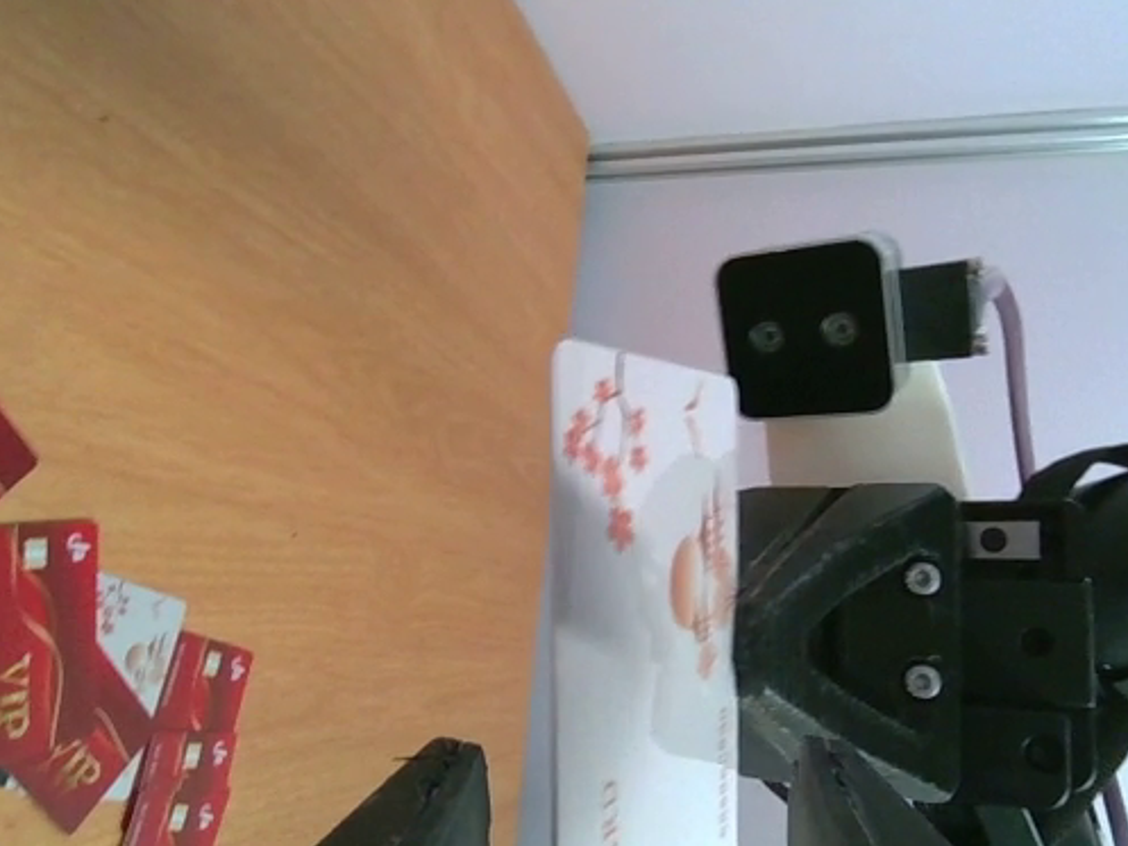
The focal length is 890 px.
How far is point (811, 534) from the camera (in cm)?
16.8
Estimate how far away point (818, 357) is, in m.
0.216
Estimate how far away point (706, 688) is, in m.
0.128
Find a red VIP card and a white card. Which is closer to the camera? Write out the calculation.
Red VIP card: at (28, 658), depth ≈ 32.4 cm
White card: at (643, 518), depth ≈ 11.0 cm
Comparison: 11.0 < 32.4
Answer: white card
